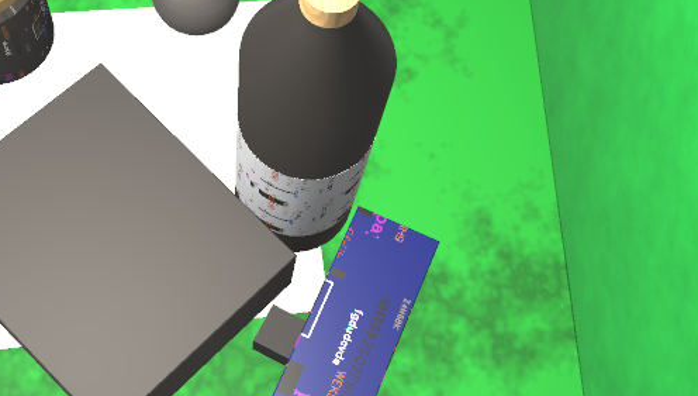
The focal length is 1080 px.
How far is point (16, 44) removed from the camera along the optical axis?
77.6 cm

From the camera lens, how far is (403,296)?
66.2cm

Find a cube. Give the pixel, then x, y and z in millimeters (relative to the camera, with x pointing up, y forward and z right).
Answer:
(277, 334), at (-94, 755, -49)

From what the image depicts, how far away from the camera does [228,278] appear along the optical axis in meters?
0.719

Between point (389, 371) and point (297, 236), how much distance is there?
0.119m

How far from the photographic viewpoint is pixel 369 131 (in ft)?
2.051

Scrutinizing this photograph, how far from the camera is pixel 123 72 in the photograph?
33.01 inches

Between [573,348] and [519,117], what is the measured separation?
0.190 metres

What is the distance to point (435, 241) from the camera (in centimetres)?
67.6

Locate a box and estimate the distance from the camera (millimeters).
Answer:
[104,250], 717 millimeters

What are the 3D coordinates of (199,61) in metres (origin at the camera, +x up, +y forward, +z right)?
(0.107, 0.848, -0.117)

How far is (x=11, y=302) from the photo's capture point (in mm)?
700

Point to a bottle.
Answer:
(310, 104)

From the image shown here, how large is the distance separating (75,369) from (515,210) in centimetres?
34.7

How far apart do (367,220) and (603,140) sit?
0.454 meters

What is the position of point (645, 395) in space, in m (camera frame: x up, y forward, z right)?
(-0.178, 0.967, 0.268)

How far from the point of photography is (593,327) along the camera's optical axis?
1.100m
